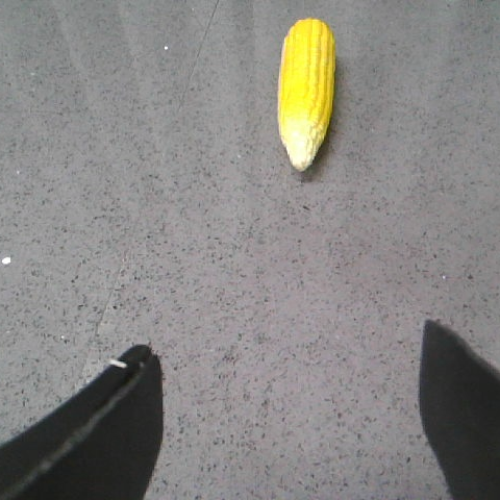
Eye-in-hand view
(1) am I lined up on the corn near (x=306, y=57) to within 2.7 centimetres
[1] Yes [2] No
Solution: 2
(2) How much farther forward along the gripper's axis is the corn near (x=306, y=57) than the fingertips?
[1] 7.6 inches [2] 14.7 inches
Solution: 2
